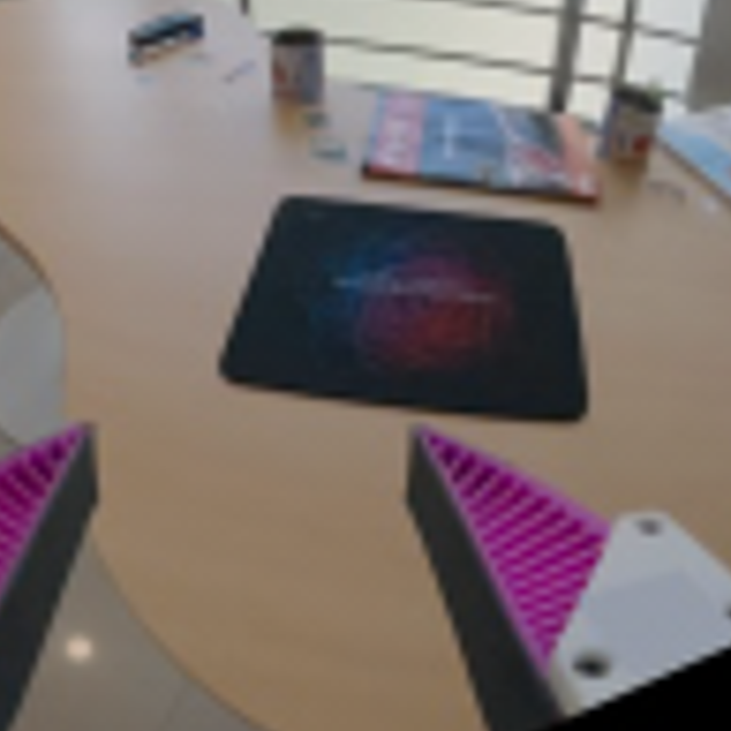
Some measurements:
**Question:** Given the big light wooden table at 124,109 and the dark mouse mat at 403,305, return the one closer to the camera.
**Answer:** The dark mouse mat.

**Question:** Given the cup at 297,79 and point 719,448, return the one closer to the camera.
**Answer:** Point 719,448.

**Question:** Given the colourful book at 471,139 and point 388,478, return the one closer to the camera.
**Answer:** Point 388,478.

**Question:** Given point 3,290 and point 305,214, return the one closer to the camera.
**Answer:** Point 305,214.

